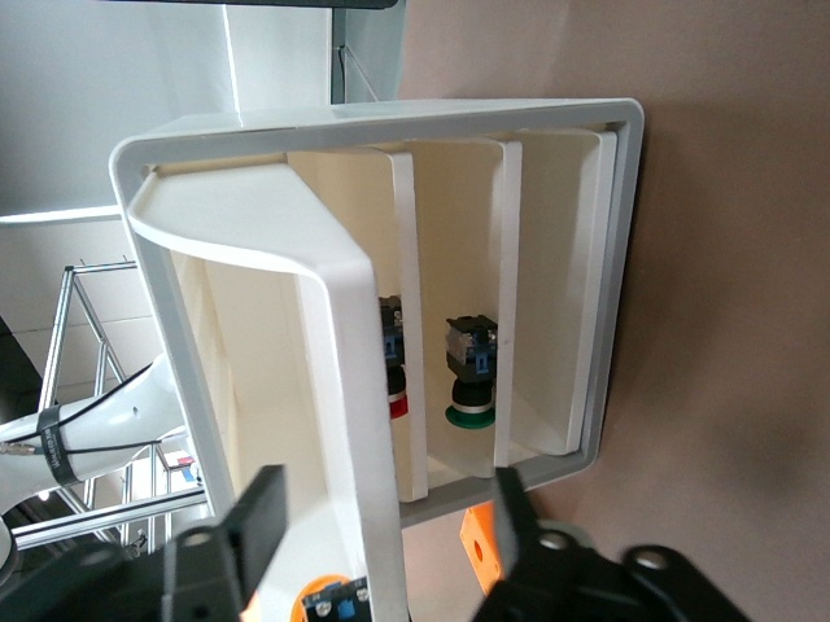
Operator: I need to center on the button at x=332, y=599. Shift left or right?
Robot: Left
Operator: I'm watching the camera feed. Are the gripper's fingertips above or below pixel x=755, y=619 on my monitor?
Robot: Above
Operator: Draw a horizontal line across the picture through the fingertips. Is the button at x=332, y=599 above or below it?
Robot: Below
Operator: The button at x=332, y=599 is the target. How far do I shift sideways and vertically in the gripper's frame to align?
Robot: Left 1.0 inches and down 2.1 inches
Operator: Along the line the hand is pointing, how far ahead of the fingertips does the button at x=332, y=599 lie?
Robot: About 1.2 inches
